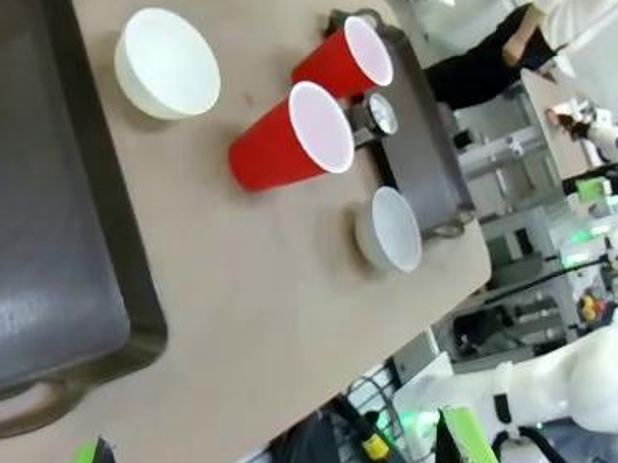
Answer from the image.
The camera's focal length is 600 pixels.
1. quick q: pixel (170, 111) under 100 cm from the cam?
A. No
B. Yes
B
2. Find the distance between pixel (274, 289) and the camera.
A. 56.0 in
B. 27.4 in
B
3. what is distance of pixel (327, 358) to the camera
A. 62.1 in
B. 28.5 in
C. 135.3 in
B
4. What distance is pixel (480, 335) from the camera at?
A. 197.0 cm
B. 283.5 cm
B
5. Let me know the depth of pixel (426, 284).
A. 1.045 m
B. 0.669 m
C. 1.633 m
A
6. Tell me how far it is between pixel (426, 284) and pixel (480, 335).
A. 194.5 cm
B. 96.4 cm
A
